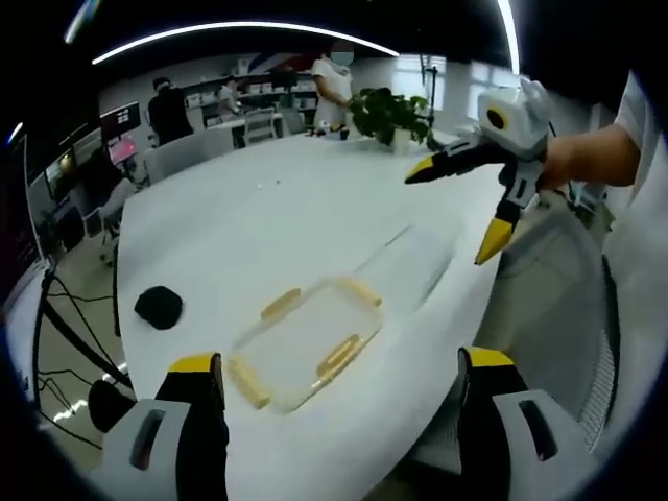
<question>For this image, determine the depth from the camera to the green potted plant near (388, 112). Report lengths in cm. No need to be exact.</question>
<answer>75cm, roughly.</answer>
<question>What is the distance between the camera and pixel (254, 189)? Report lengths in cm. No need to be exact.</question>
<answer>It's about 58cm away.</answer>
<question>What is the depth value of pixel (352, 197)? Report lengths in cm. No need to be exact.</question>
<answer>Estimated at 53cm.</answer>
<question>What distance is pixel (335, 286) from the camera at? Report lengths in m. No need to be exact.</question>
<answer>Depth: 0.31m.</answer>
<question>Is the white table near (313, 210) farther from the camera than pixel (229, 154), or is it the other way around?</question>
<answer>Pixel (229, 154) lies farther out.</answer>
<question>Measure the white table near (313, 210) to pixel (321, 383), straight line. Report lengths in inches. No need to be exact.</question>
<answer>Looks like 14in.</answer>
